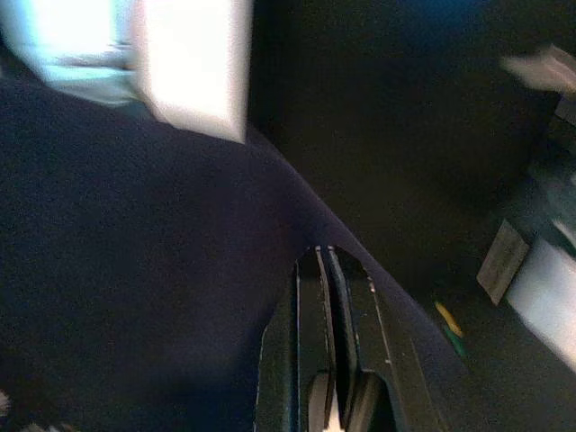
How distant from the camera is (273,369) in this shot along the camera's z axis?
2.71 inches

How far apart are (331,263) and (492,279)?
854 millimetres

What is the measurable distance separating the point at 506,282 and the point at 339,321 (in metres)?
0.867

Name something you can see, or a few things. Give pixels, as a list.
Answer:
- cloth (136,234)

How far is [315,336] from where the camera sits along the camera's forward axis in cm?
7.3

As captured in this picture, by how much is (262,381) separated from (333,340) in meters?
0.016

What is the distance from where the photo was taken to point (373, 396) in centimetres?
6.6

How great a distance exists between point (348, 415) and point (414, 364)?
0.016m

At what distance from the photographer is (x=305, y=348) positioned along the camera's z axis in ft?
0.231

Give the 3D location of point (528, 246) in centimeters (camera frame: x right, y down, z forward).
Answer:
(50.6, 7.2, 75.9)

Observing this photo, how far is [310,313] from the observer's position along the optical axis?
0.078 meters

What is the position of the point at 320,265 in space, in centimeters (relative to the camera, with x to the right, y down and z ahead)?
(0.9, 1.4, 9.6)

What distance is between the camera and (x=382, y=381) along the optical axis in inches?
2.53

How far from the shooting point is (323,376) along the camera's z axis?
0.217 ft

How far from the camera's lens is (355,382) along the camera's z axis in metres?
0.067
